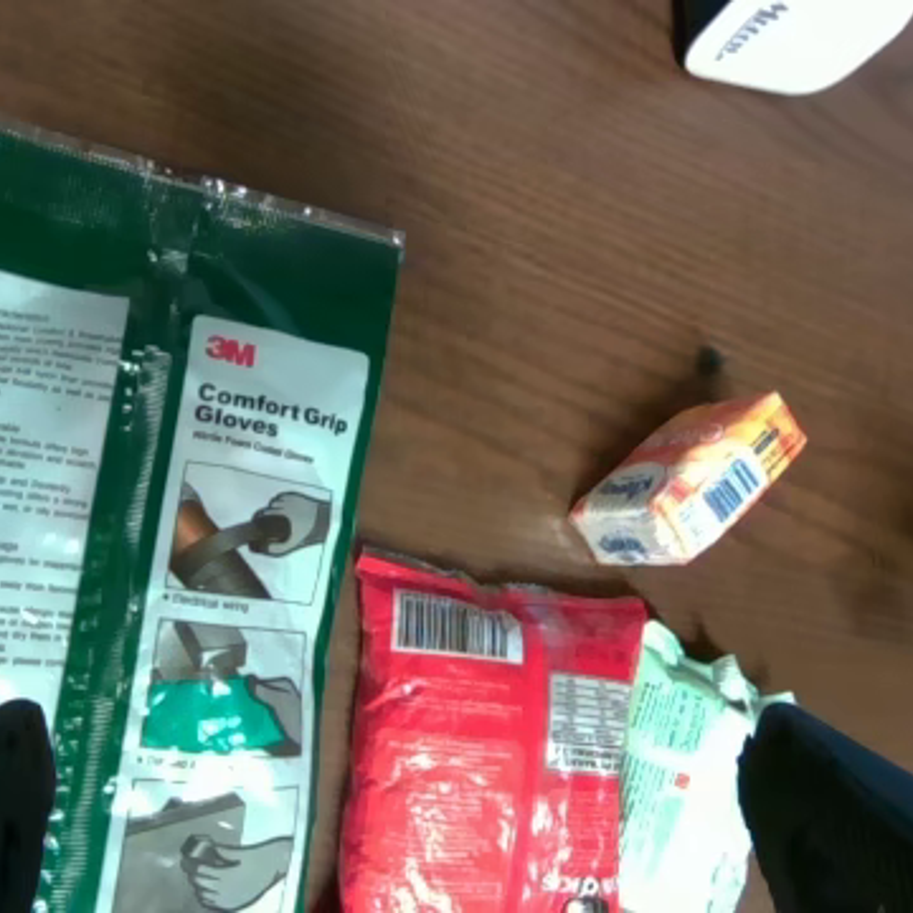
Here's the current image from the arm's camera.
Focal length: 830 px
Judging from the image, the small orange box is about 0.086 meters long.
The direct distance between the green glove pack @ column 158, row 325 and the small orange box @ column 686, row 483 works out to 0.179 meters.
